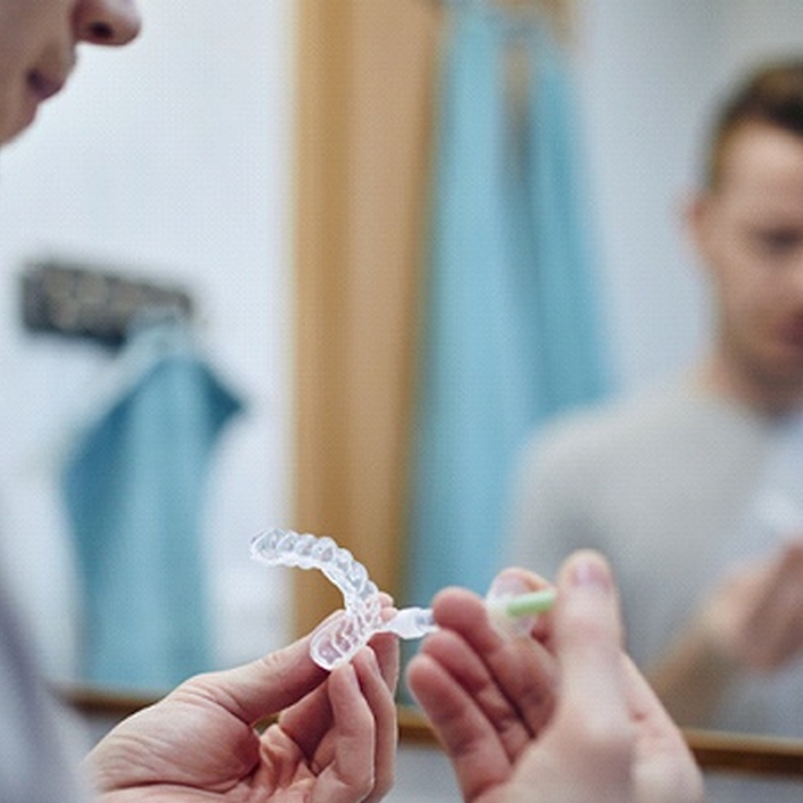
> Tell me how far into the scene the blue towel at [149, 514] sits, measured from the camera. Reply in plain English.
That's 2.37m.
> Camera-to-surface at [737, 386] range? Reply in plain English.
About 2.30m from the camera.
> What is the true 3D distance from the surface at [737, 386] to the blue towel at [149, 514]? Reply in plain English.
Looks like 0.78m.
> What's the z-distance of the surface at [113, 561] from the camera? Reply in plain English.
That's 2.37m.
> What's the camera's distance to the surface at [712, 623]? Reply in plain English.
2.23m or so.
